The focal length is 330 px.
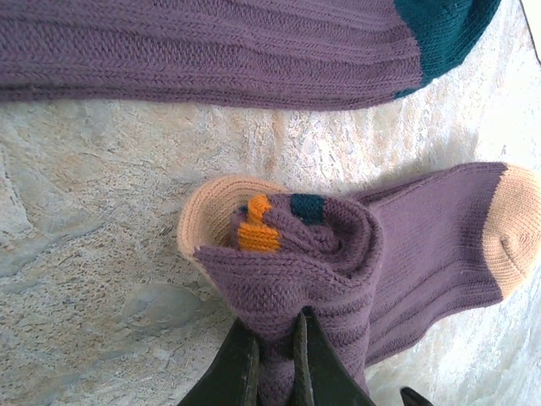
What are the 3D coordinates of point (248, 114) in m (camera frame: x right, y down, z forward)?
(-0.006, -0.028, 0.104)

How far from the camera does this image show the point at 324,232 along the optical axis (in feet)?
0.325

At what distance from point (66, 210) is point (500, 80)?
0.737 ft

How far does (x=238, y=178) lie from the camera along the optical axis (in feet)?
0.341

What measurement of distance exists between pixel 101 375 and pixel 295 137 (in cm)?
9.5

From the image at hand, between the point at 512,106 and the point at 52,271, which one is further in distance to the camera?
the point at 512,106

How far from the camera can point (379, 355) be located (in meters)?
0.159

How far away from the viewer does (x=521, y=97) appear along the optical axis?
0.682ft

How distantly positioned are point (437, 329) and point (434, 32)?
17.0cm

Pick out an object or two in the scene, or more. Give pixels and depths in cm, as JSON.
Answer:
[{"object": "socks", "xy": [287, 255], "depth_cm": 8.0}]

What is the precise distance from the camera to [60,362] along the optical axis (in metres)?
0.087

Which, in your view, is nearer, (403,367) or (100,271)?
(100,271)

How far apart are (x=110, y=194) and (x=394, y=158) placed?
11.7 cm

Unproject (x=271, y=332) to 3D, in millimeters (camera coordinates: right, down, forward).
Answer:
(1, 31, 79)

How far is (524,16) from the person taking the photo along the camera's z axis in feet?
0.630

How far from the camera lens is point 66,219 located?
3.21 inches

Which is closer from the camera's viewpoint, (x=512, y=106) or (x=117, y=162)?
(x=117, y=162)

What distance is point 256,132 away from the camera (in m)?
0.107
